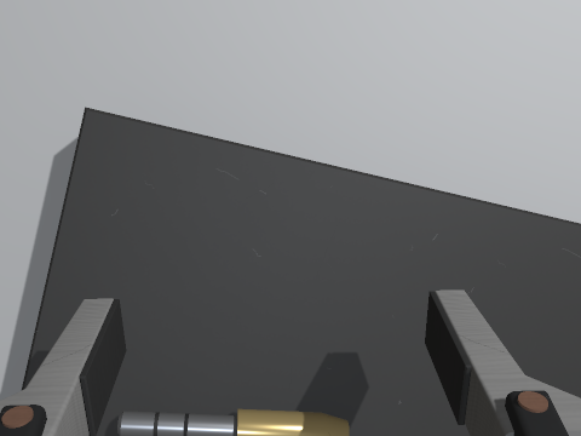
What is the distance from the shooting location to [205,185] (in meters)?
0.163

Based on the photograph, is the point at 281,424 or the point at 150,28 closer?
the point at 281,424

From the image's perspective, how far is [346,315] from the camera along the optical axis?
168 millimetres

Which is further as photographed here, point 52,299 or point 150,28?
point 150,28

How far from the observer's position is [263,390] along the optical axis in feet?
0.543

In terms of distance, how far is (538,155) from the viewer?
195 millimetres

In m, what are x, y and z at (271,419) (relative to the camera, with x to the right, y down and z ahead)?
(-0.005, 0.052, 0.158)

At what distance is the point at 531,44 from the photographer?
0.637ft

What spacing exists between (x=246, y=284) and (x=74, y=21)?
9.2 cm

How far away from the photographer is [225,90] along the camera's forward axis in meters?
0.185

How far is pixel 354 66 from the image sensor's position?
189mm

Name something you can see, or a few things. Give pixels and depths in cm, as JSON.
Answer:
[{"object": "plug", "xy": [231, 425], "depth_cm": 15.7}]

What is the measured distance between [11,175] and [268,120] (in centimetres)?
7.7

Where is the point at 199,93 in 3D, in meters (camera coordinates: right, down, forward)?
(-0.027, -0.037, 0.184)

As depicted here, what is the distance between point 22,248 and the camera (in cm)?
17.9

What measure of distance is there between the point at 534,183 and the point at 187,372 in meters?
0.121

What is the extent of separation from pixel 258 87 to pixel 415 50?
0.165ft
